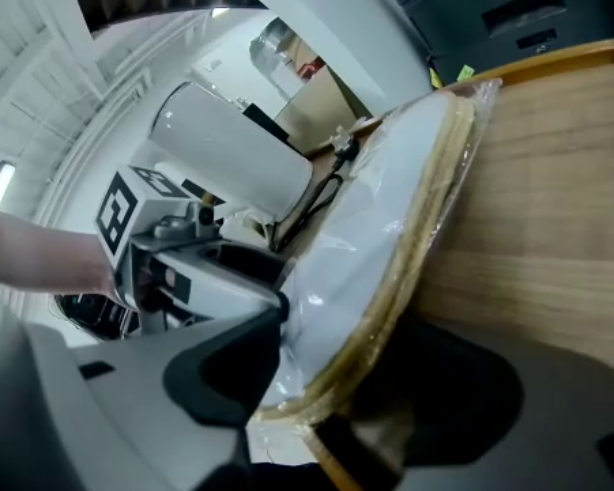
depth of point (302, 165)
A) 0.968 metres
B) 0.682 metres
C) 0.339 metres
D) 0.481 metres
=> C
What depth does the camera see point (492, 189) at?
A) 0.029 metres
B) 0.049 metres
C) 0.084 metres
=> C
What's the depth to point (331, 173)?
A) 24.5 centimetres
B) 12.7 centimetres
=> A
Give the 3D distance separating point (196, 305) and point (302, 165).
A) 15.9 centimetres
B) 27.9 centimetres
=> B
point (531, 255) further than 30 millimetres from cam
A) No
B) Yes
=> B
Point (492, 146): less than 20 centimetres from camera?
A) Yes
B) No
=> A
